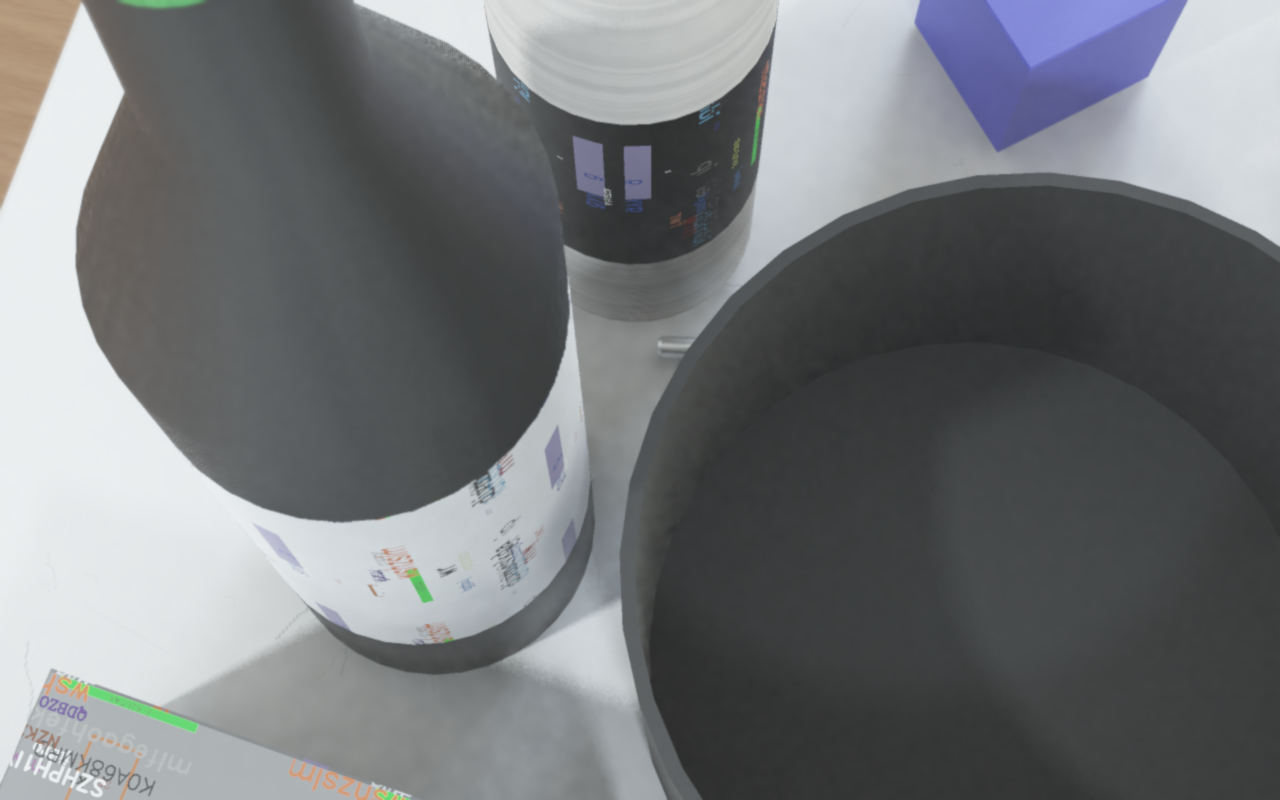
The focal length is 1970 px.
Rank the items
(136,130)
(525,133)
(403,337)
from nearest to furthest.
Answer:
(136,130) < (403,337) < (525,133)

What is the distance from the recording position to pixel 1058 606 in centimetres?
47.4

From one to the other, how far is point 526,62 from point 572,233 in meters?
0.077

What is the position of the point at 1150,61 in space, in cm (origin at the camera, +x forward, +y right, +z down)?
(50.9, 13.2, -8.7)

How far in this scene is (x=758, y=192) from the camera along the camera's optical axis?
0.512m

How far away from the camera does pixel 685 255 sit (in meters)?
0.465

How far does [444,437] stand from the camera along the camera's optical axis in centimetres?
30.4

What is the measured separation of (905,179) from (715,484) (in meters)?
0.097

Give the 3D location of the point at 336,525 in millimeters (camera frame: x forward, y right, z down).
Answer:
(333, -51, 21)

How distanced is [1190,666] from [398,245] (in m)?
0.271

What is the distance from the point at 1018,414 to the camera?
489 mm

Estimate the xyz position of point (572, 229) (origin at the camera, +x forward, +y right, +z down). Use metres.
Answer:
(0.452, -0.015, -0.039)

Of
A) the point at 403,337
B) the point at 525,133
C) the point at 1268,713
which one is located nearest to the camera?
the point at 403,337

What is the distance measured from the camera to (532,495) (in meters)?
0.370

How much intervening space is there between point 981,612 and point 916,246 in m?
0.097

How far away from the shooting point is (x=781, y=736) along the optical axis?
46.5 cm

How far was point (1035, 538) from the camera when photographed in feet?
1.572

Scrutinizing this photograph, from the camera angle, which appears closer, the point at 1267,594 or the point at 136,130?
the point at 136,130

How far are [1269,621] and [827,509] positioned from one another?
0.357ft

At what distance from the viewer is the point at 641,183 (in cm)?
41.9

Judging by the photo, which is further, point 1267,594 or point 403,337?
point 1267,594

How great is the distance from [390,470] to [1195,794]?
242 millimetres
